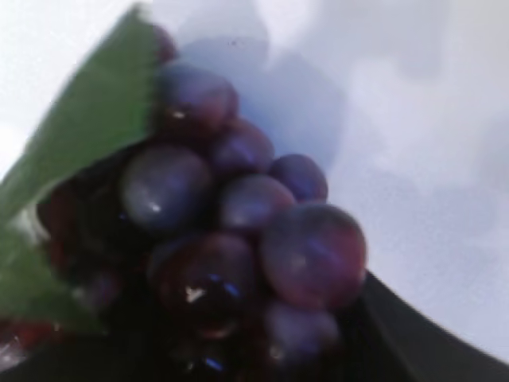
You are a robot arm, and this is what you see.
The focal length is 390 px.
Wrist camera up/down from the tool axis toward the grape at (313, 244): Up
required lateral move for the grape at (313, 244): Right
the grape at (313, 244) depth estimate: 0.07 metres
